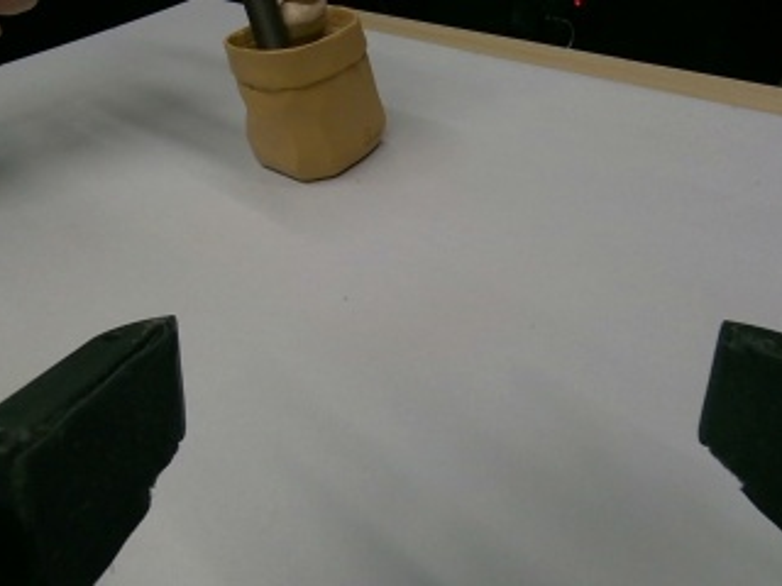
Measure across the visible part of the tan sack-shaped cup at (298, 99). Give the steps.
True span ≈ 7.5 cm
Edges: (248, 112), (374, 81)
Span in the image = sqrt((374 - 248)^2 + (112 - 81)^2) = 130 px
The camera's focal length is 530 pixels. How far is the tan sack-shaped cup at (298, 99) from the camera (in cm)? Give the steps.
Depth = focal length * true span / span in the image = 530 * 7.5 / 130 = 30.6 cm
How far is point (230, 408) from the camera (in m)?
0.205
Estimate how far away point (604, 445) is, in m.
0.177
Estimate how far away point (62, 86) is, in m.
0.479
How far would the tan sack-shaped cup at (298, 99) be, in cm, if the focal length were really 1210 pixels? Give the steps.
Depth = focal length * true span / span in the image = 1210 * 7.5 / 130 = 69.8 cm
